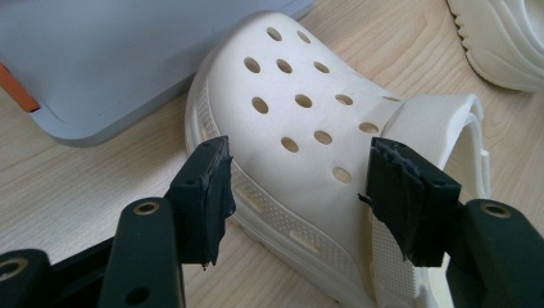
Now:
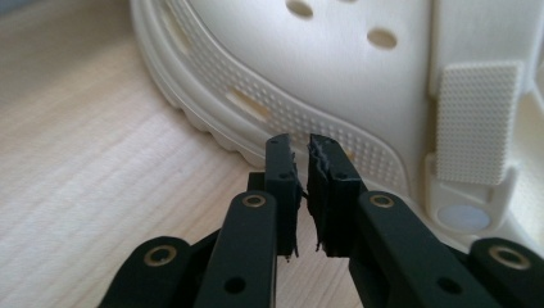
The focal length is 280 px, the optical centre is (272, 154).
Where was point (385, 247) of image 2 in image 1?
on the gripper
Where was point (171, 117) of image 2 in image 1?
hidden
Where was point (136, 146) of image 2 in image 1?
hidden
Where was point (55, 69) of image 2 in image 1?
[140, 175]
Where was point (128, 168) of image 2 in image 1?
hidden
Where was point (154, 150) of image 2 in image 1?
hidden
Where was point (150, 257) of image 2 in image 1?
on the gripper
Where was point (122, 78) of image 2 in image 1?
hidden
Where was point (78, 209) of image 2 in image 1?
hidden
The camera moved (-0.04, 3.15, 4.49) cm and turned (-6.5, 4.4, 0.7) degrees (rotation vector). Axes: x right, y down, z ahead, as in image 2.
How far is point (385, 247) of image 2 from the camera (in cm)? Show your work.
In image 1: it moves with the camera, so can't triangulate
Depth ≈ 5.7 cm
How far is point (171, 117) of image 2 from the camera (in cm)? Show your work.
In image 1: hidden, so can't triangulate
Depth ≈ 12.9 cm
